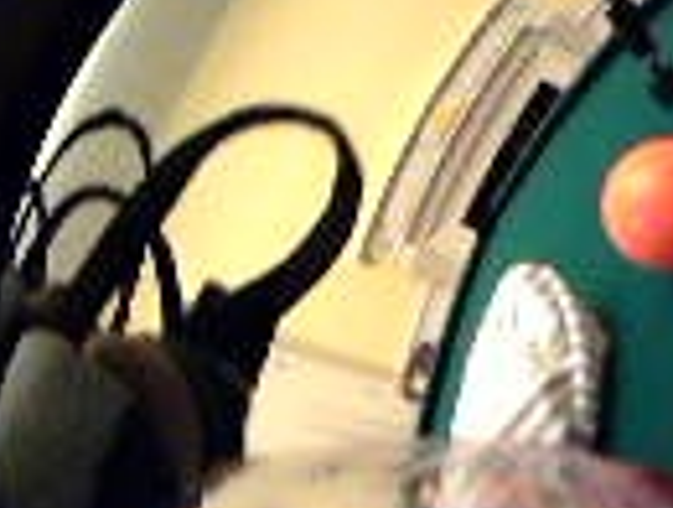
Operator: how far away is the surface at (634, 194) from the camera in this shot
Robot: 13.3 centimeters from the camera.
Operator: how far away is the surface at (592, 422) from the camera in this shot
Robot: 15.8 centimeters from the camera.
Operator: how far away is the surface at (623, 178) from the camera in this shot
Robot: 14.1 centimeters from the camera.
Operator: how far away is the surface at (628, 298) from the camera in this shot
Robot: 19.1 centimeters from the camera.
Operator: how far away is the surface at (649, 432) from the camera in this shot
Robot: 12.7 centimeters from the camera.
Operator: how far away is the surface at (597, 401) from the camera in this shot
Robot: 17.8 centimeters from the camera.
